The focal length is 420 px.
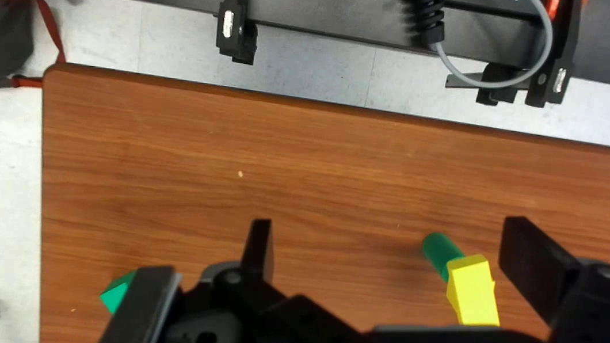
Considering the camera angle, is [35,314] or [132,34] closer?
[132,34]

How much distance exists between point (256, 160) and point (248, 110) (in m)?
0.051

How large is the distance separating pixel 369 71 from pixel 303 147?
2.677 feet

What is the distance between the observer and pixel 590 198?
0.440 metres

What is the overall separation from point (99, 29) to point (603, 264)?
52.00 inches

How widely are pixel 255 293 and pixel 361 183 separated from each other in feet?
1.115

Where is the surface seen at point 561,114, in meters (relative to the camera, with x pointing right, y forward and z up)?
(0.741, 1.200, 0.165)

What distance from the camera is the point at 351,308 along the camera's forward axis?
467mm

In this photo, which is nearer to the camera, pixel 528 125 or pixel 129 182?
pixel 129 182

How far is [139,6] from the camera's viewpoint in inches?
46.20

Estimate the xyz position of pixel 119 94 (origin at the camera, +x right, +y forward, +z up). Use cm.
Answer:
(-18.0, 42.2, 7.5)

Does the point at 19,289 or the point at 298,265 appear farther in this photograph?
the point at 19,289

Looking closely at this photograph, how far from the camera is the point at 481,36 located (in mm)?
378

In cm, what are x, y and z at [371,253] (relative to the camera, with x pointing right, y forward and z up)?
(7.2, 45.2, -8.9)

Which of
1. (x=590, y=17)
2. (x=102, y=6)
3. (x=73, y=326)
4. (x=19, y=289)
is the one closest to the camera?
(x=590, y=17)

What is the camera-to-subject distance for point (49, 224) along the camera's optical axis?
17.66 inches

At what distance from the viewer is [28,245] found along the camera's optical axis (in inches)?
54.93

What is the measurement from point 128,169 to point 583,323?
423 mm

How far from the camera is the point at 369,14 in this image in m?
0.384

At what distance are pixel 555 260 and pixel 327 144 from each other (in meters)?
0.316

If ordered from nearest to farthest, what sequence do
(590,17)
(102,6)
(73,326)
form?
(590,17), (73,326), (102,6)

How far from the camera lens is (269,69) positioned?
1193 mm

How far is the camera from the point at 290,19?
38.9cm
